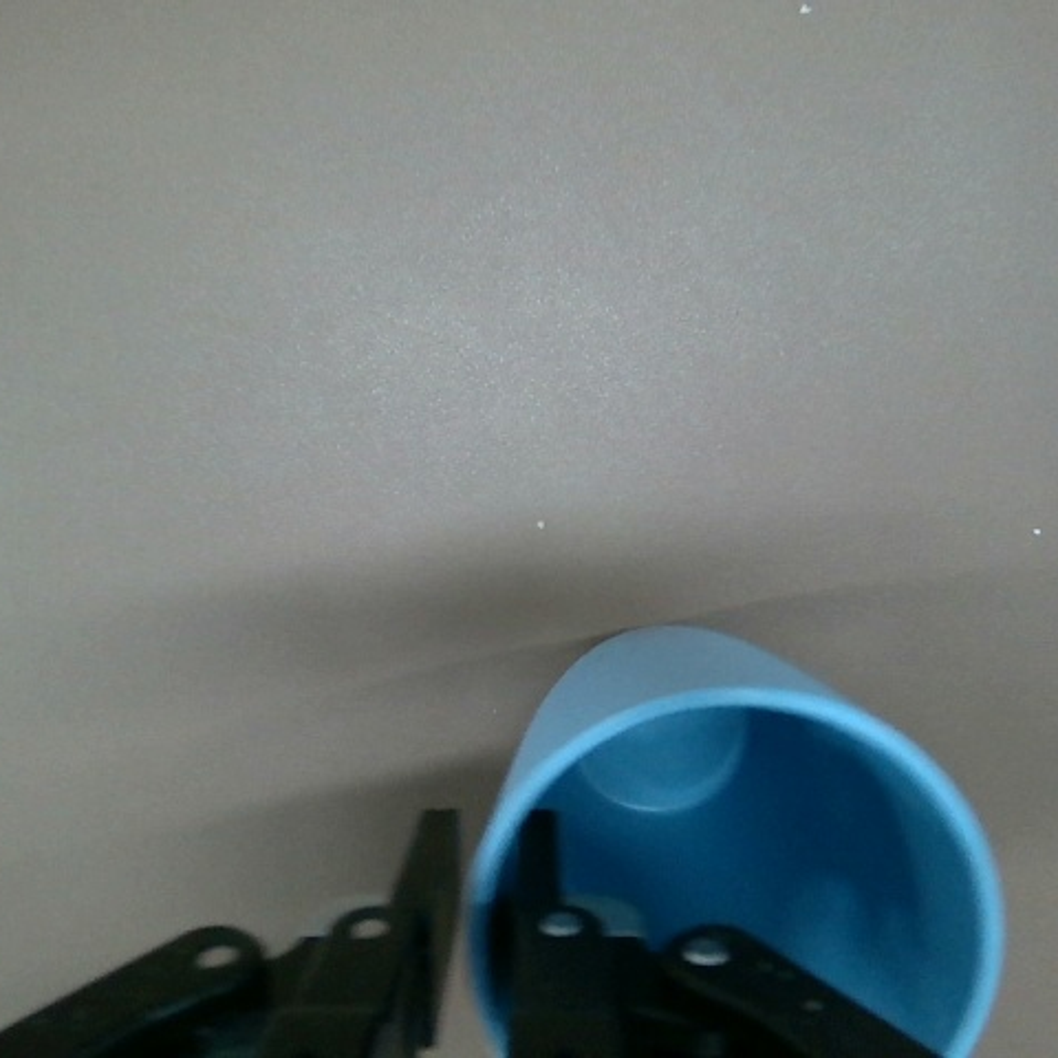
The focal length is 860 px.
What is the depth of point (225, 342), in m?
0.208
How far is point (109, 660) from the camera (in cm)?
21.8
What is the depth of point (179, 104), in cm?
20.1
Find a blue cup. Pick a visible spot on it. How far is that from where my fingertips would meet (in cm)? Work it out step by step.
Where the fingertips would meet: at (484, 861), depth: about 16.4 cm
Blue cup: at (719, 792), depth: about 22.0 cm
Ahead = object depth - fingertip depth = 22.0 - 16.4 = 5.6 cm
Right of the fingertips: about 5.7 cm
Down from the fingertips: about 0.3 cm
Total distance = sqrt(ahead^2 + right^2 + down^2) = sqrt(5.6^2 + 5.7^2 + 0.3^2) = 8.0 cm
